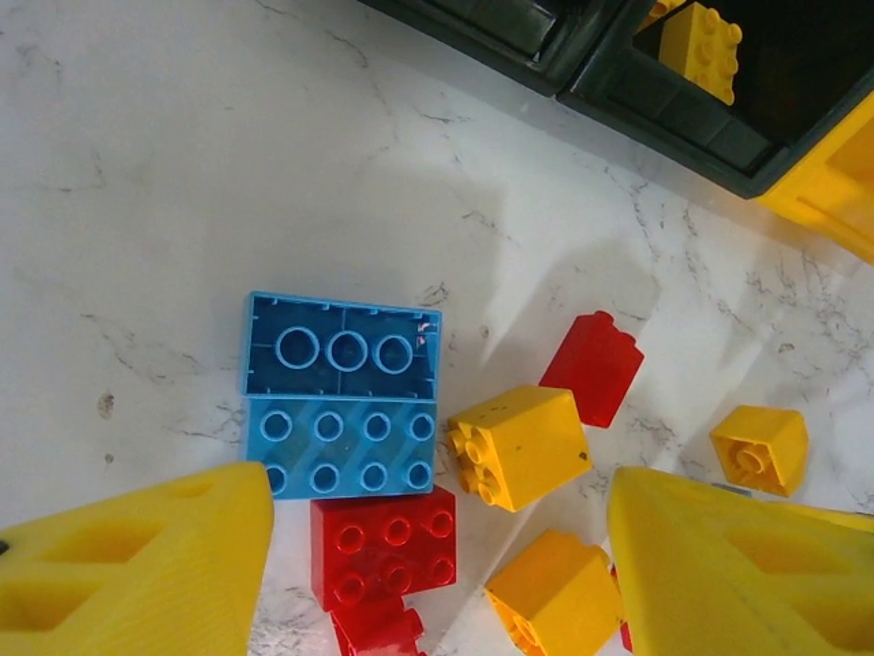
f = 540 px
- Is the flat blue brick @ (342, 391) more than 6.1 inches distant from the gripper fingertips along a straight line?
(A) Yes
(B) No
- (B)
- Hey, is the red brick @ (383, 547) more than 9 inches away from the gripper's fingertips if you measure in a straight line?
(A) Yes
(B) No
- (B)
